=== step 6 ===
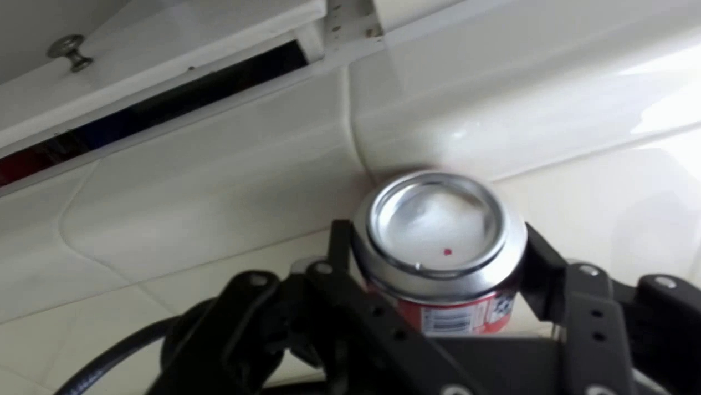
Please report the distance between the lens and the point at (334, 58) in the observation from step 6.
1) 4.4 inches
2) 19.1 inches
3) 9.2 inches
3

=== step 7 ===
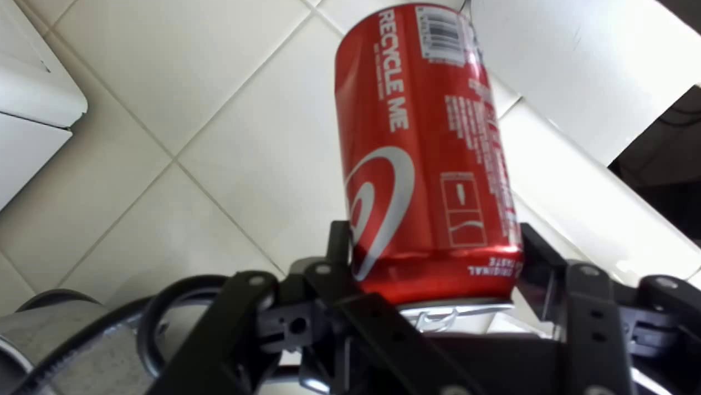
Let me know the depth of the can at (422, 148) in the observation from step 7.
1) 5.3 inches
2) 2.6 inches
1

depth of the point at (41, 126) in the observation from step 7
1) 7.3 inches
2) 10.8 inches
2

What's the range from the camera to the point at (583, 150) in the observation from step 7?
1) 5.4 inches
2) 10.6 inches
2

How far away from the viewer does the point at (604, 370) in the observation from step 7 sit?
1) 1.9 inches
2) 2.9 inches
2

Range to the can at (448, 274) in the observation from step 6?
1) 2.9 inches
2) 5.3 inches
2

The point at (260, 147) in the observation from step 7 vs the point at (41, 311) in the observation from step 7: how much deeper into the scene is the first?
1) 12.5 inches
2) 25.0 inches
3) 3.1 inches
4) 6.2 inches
3

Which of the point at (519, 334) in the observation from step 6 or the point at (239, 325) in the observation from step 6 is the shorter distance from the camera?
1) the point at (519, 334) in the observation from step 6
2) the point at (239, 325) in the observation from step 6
2

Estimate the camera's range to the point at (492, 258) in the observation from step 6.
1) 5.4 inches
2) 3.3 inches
1

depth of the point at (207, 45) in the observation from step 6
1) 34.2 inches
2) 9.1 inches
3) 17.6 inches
2

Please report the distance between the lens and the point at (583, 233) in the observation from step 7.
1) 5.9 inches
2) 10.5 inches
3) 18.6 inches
2

